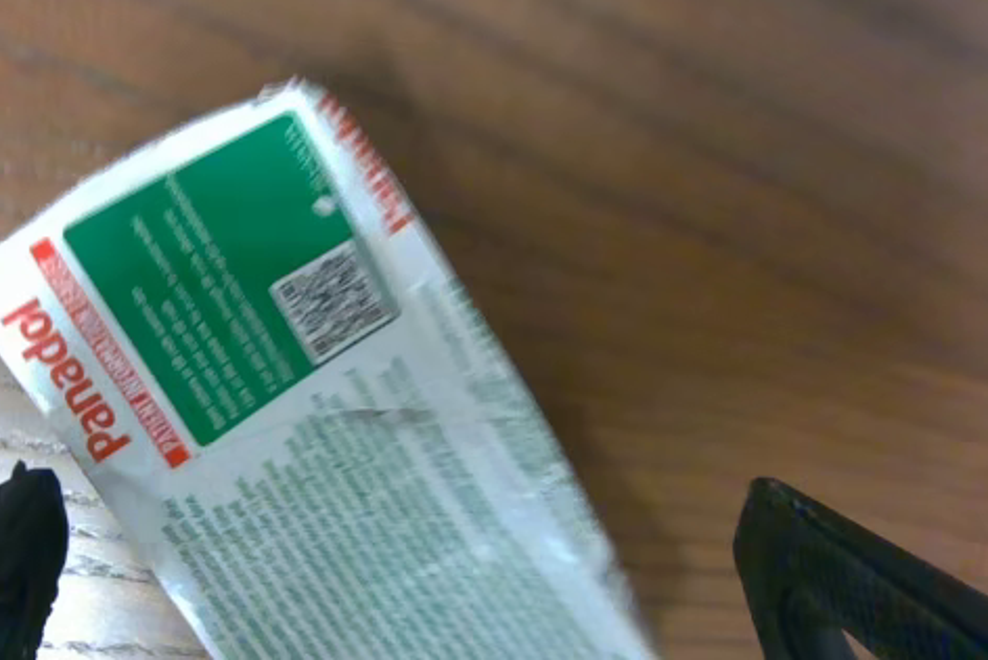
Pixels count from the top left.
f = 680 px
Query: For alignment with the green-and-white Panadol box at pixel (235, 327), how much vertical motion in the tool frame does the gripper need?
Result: 1 in up
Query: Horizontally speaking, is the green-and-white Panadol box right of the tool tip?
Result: nope
